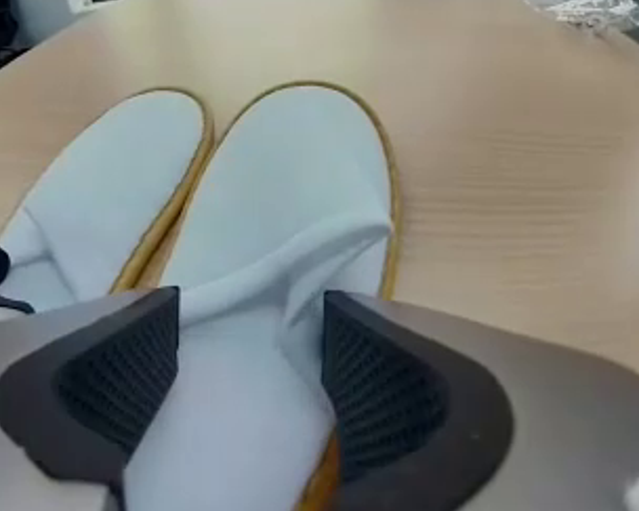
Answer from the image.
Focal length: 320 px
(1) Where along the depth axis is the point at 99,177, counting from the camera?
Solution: The depth at the point at 99,177 is 13cm.
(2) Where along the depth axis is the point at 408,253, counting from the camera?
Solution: The depth at the point at 408,253 is 14cm.
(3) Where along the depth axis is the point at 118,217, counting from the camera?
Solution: The depth at the point at 118,217 is 13cm.
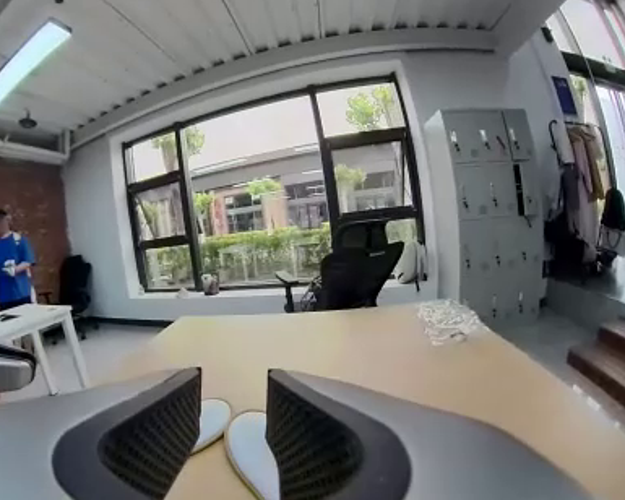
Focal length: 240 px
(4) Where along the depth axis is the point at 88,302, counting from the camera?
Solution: The depth at the point at 88,302 is 218cm.
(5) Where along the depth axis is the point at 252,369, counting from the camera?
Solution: The depth at the point at 252,369 is 51cm.
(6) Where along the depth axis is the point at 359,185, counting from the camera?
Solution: The depth at the point at 359,185 is 251cm.
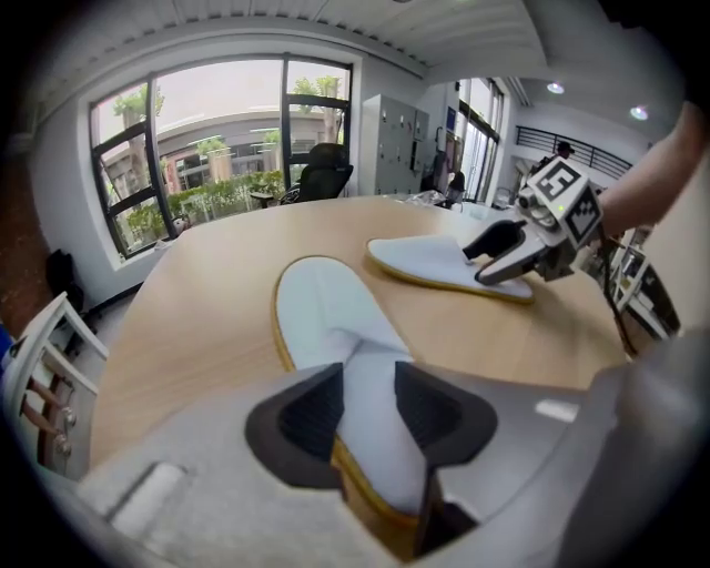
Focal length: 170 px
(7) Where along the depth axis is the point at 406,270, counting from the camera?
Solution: The depth at the point at 406,270 is 18cm.
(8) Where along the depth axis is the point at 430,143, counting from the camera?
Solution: The depth at the point at 430,143 is 208cm.
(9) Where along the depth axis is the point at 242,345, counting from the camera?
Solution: The depth at the point at 242,345 is 11cm.
